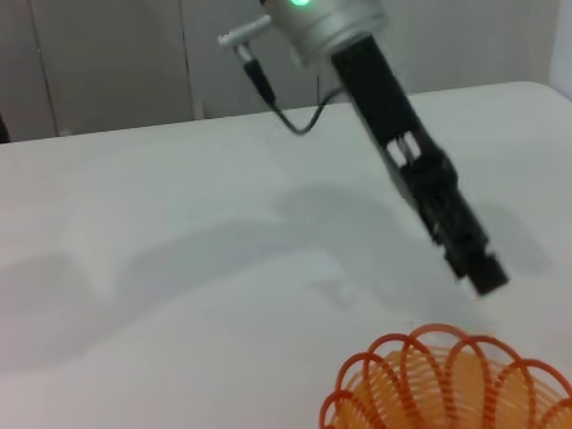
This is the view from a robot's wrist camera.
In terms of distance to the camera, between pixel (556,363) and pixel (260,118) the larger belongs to pixel (260,118).
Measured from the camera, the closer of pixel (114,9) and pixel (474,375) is pixel (474,375).
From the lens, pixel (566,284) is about 54.2 centimeters away.
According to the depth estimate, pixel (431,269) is 56.0 centimeters from the camera.
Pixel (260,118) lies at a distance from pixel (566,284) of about 35.9 centimeters.
